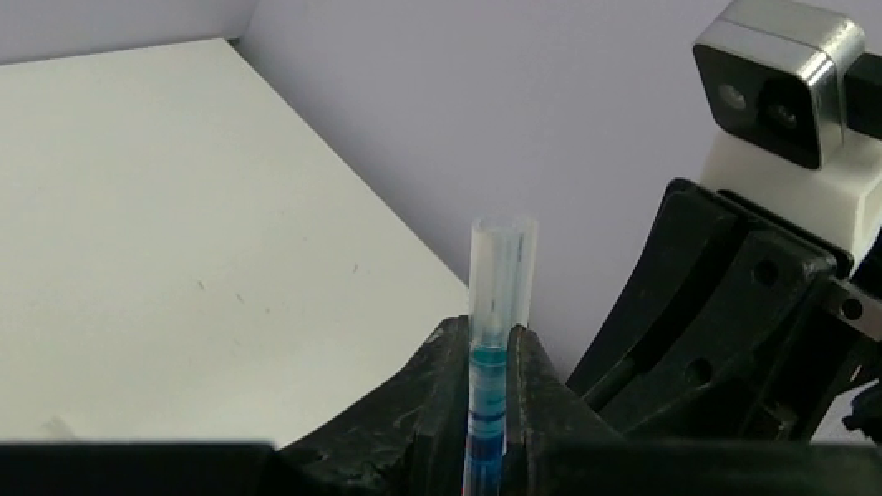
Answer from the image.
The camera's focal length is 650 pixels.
Q1. Tell the distance of the fingers tips to the pen at (x=494, y=279). Answer in inches. Tell me briefly.
A1. The pen at (x=494, y=279) sits 0.7 in from the gripper's fingertips.

